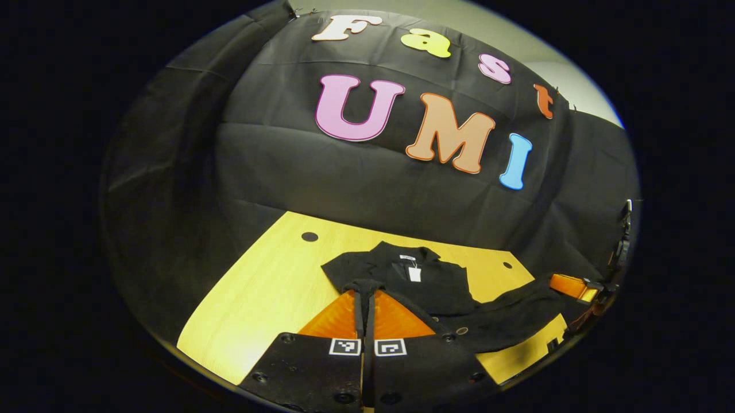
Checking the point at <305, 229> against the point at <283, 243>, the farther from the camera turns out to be the point at <305, 229>.
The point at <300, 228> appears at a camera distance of 565 mm.
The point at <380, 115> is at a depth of 534 mm.
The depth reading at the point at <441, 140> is 556 mm.
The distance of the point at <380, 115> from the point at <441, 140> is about 234 mm.
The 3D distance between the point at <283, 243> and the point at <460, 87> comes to 864 mm.
